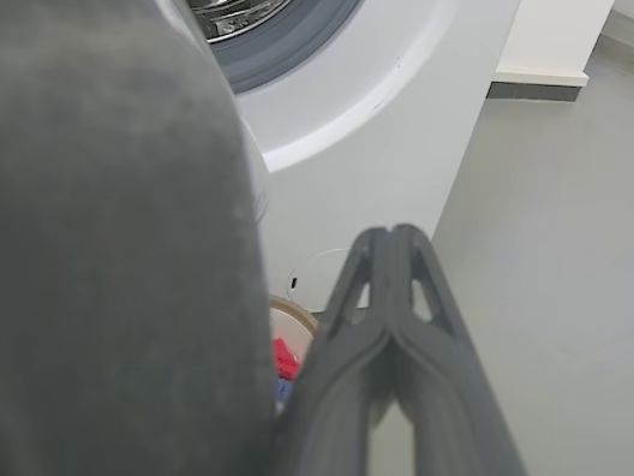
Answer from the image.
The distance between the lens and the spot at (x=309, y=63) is 0.514 m.
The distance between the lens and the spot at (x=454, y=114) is 0.559 m.
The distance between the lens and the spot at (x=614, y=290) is 0.880 m.
